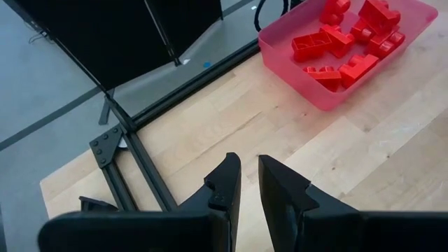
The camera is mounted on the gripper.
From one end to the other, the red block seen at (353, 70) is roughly 2.7 inches.
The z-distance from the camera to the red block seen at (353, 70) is 15.2 inches.
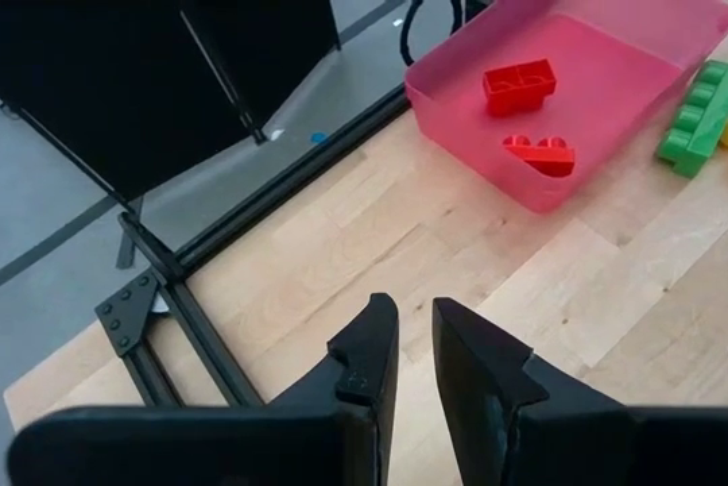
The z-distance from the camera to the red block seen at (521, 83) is 17.0 inches.
